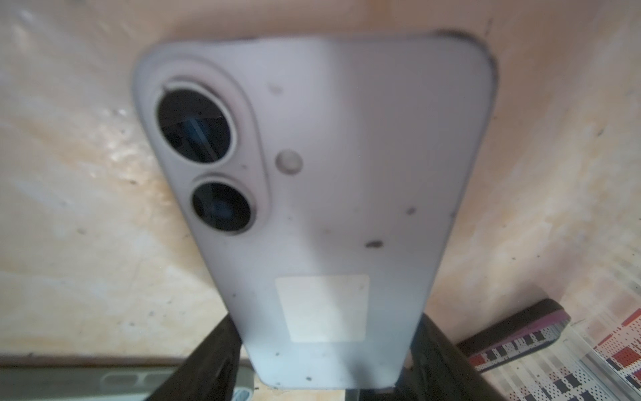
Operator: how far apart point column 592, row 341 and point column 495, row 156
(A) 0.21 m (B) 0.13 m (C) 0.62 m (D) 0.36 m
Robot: C
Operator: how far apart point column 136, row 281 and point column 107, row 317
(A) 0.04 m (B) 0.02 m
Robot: B
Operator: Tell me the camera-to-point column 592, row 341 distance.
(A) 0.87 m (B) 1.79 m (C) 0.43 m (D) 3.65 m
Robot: C
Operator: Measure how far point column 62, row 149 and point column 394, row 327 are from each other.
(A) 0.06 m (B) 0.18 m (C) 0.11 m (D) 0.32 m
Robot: C
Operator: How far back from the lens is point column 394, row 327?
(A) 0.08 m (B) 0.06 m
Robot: A
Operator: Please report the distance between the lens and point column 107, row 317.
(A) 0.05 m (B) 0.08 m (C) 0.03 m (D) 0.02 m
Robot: B
